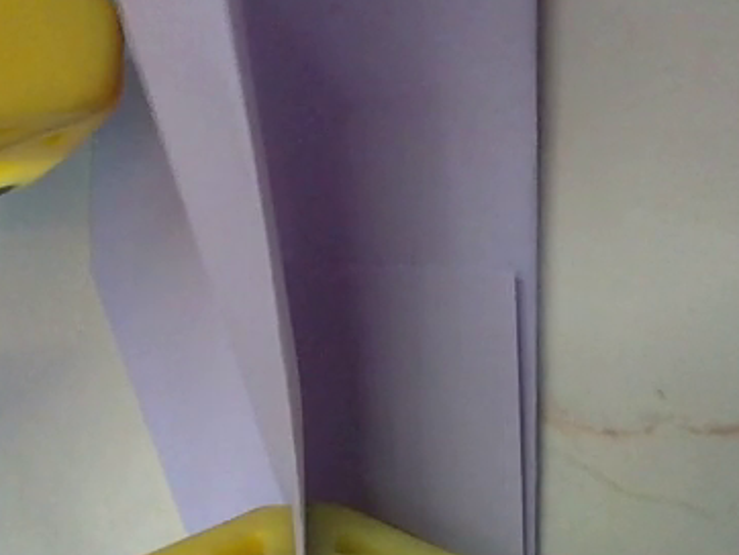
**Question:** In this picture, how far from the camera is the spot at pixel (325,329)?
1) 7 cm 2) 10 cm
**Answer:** 2) 10 cm

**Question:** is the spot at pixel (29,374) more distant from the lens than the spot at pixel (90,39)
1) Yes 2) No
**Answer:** 1) Yes

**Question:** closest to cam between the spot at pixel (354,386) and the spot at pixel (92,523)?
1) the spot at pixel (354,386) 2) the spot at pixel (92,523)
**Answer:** 1) the spot at pixel (354,386)

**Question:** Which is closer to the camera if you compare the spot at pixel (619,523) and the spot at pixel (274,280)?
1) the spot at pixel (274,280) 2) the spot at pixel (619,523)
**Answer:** 2) the spot at pixel (619,523)

